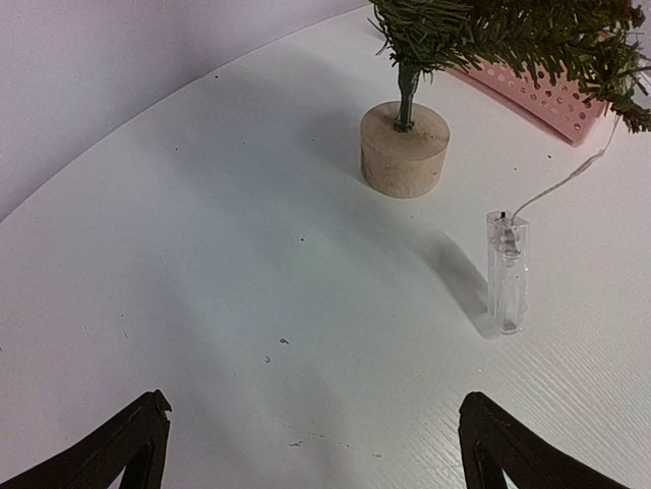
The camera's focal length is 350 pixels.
(1) Say how the jaws should travel, in their own frame, to arrive at the tree at pixel (575, 38). Report lengths in millimeters. Roughly is fine.
Solution: right by 101 millimetres, then up by 118 millimetres, then forward by 55 millimetres
